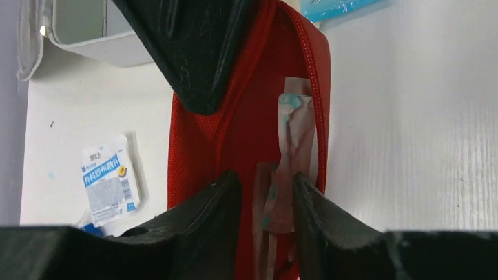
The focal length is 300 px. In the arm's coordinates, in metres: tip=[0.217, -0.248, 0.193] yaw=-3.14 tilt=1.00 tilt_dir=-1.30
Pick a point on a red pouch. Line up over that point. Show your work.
Red pouch: at (226, 141)
Spot straight below the gripper: (267, 174)
Gap right in the picture ≈ -0.012 m
Gap up in the picture ≈ 0.016 m
Picture right, in the arm's axes = (cos(yaw), sin(yaw)) = (cos(-3.14), sin(-3.14)) = (-1.000, -0.002)
Picture up, in the arm's axes = (-sin(yaw), cos(yaw)) = (0.002, -1.000)
Move = gap right · picture right + gap up · picture up = -0.012 · (-1.000, -0.002) + 0.016 · (0.002, -1.000) = (0.012, -0.016) m
Goal = tip + move = (0.217, -0.248) + (0.012, -0.016) = (0.229, -0.264) m
Length of the move = √(0.012² + (-0.016)²) = 0.02000 m
Lined up before moving (within 0.02 m)? 0.02000 ≥ 0.02, so no
